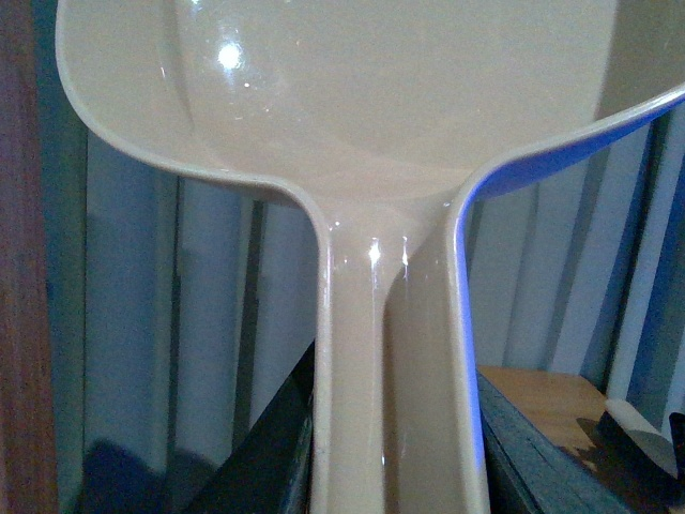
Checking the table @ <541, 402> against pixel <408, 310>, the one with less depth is pixel <408, 310>.
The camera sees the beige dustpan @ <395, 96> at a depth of 17.1 cm.
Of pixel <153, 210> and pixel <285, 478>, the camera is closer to pixel <285, 478>.
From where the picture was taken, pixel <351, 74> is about 17.6 cm away.
